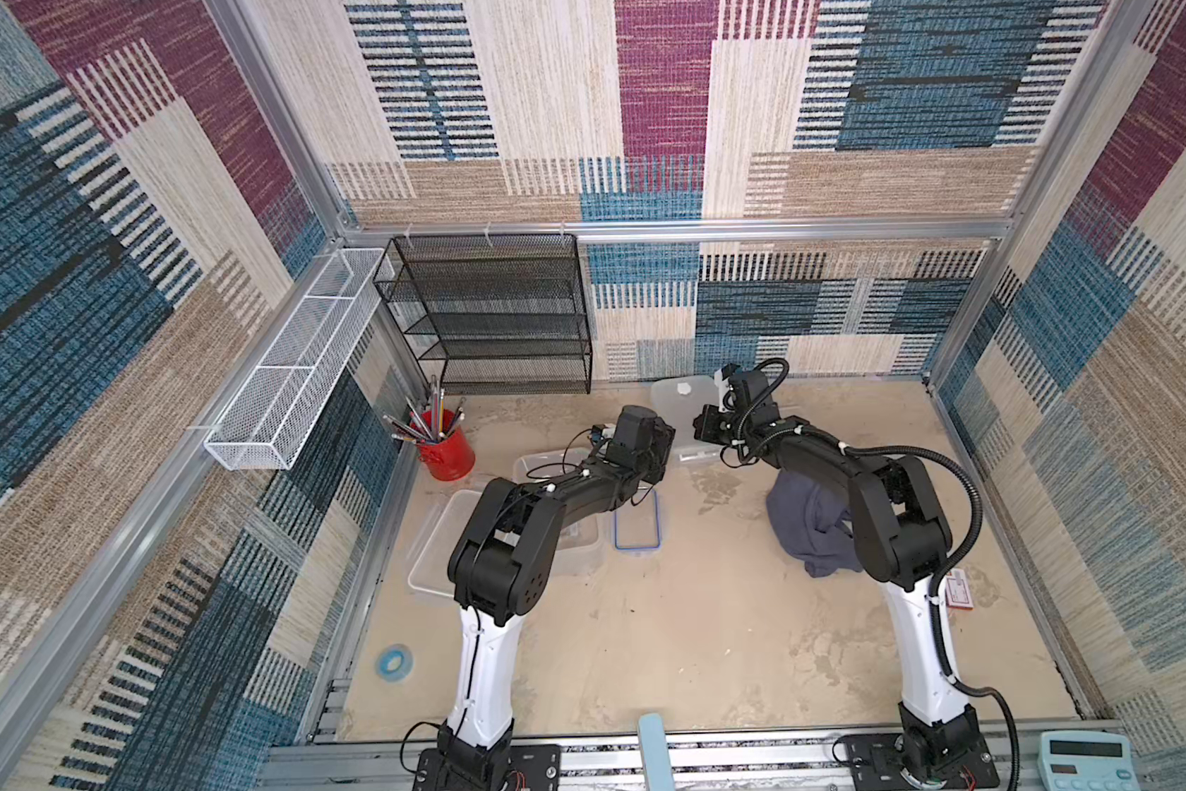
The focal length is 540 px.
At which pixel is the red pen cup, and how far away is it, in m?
(447, 451), 1.012 m
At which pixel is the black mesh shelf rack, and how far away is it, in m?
(493, 308), 1.104 m
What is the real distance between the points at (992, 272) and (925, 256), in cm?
12.6
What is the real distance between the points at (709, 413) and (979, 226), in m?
0.602
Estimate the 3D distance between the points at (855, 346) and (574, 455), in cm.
68.1
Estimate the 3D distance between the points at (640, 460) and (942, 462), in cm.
44.6
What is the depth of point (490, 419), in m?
1.171
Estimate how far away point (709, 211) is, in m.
0.950
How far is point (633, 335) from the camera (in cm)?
116.8
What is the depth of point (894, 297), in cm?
110.5
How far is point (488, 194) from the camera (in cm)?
91.0
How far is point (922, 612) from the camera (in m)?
0.619
